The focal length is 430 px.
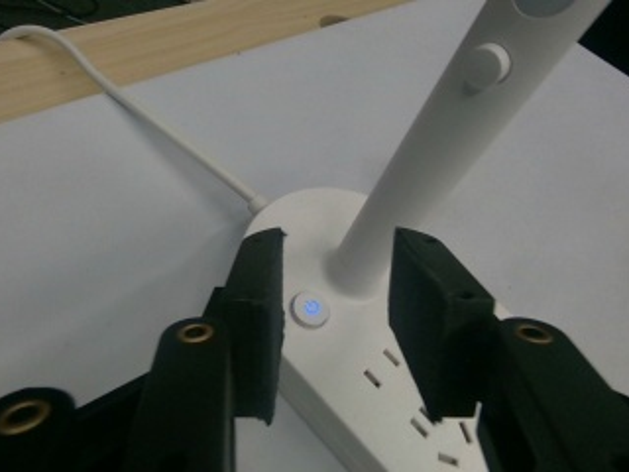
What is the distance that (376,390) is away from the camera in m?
0.16

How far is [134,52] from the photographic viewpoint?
0.30m

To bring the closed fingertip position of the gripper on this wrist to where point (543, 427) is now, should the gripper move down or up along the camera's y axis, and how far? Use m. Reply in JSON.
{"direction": "down", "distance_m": 0.016}

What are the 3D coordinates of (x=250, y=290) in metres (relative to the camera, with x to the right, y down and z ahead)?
(-0.012, 0.010, 0.078)

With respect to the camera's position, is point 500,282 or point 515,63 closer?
point 515,63

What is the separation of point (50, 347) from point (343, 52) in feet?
0.95

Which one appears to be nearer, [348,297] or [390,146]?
[348,297]

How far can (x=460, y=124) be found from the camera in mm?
111

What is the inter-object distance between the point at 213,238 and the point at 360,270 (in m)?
0.08

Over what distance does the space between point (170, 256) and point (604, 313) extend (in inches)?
10.12

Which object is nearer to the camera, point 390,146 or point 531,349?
point 531,349

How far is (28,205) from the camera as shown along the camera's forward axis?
196mm

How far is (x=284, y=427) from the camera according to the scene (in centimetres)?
17.5

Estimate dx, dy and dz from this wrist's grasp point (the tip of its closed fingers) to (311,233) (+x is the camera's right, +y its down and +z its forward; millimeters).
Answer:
(-7, -9, 80)

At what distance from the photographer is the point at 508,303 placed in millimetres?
248

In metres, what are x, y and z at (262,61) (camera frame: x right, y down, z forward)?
(-0.038, -0.126, 0.306)

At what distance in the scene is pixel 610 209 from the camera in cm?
32.7

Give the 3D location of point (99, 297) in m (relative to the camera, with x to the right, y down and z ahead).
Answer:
(-0.094, 0.027, 0.182)

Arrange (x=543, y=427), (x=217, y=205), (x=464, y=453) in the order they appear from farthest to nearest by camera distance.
(x=217, y=205)
(x=464, y=453)
(x=543, y=427)

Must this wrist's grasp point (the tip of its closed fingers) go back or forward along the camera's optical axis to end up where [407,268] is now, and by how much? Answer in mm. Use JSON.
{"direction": "back", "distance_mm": 20}

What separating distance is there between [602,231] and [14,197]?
366 mm

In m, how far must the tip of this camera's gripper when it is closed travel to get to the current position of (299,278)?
0.07

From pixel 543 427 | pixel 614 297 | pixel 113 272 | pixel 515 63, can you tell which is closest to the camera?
pixel 543 427

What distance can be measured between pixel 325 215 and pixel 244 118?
0.344 feet

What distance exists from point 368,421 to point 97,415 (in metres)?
0.12

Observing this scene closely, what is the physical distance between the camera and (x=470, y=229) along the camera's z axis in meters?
0.27

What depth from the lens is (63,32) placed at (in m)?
0.30
